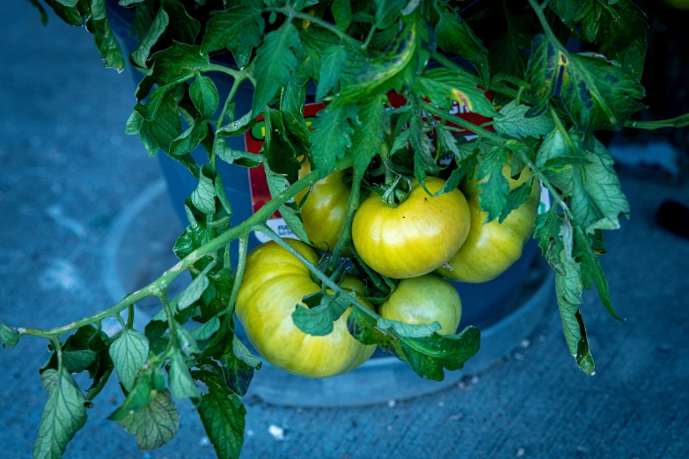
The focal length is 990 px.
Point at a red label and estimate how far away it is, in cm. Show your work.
Position in the image: (309, 115)
Opposite edges: (249, 170), (492, 98)
Size in the image = √((492 − 249)² + (170 − 98)²) = 253 px
Actual size ≈ 17.7 cm
Distance from the camera = focal length × actual size ÷ size in the image = 990 × 17.7 ÷ 253 = 69.3 cm
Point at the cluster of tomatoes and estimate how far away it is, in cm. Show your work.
Position in the image: (386, 251)
Opposite edges: (241, 323), (539, 196)
Size in the image = √((539 − 241)² + (323 − 196)²) = 324 px
Actual size ≈ 19.7 cm
Distance from the camera = focal length × actual size ÷ size in the image = 990 × 19.7 ÷ 324 = 60.2 cm
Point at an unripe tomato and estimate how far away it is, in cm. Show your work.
Position in the image: (276, 311)
Opposite edges: (248, 255), (336, 375)
Size in the image = √((336 − 248)² + (375 − 255)²) = 149 px
Actual size ≈ 9.0 cm
Distance from the camera = focal length × actual size ÷ size in the image = 990 × 9.0 ÷ 149 = 59.8 cm
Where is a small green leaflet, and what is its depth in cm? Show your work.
Position in the image: (417, 348)
Opposite edges: (347, 325), (470, 357)
Size in the image = √((470 − 347)² + (357 − 325)²) = 127 px
Actual size ≈ 7.1 cm
Distance from the camera = focal length × actual size ÷ size in the image = 990 × 7.1 ÷ 127 = 55.3 cm
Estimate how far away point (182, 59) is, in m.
0.580
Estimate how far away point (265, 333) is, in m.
0.600
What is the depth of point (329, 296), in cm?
56.5
